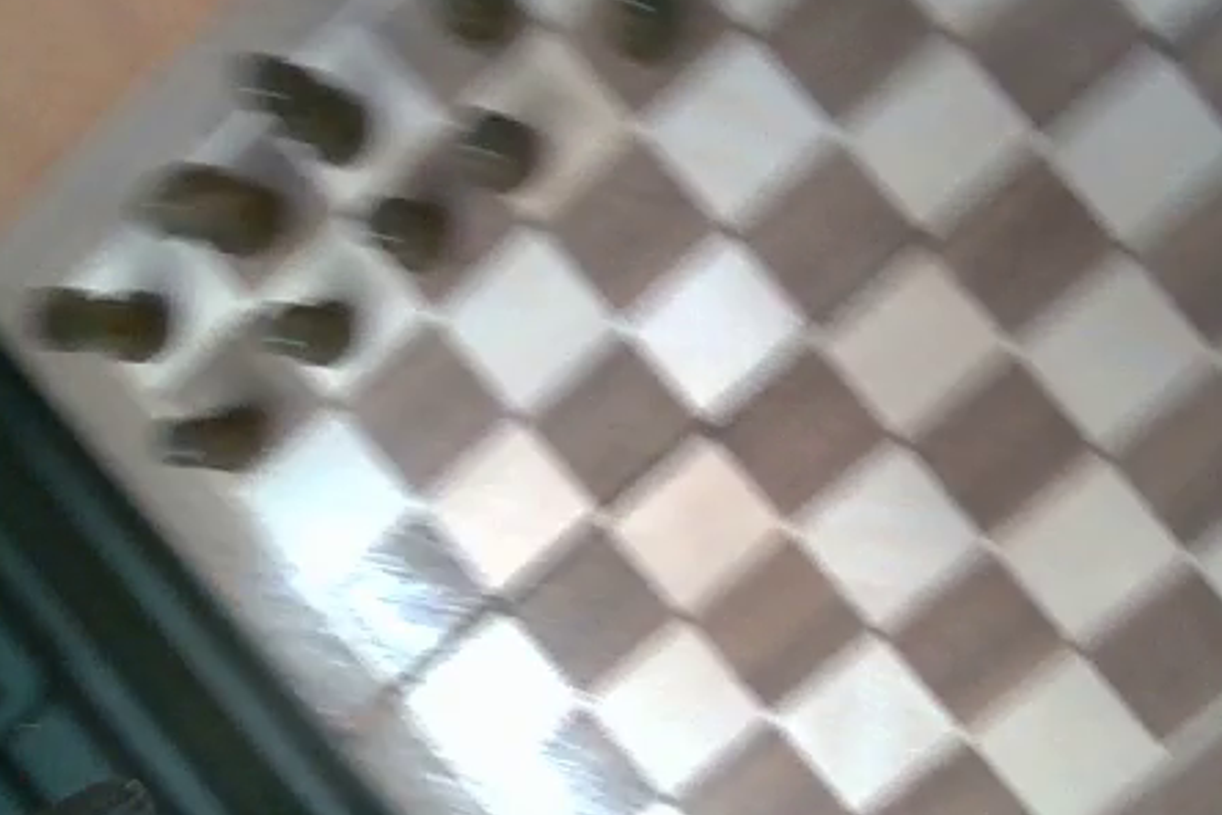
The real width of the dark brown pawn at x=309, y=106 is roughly 1.3cm.
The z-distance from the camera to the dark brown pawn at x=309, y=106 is 20.7cm.
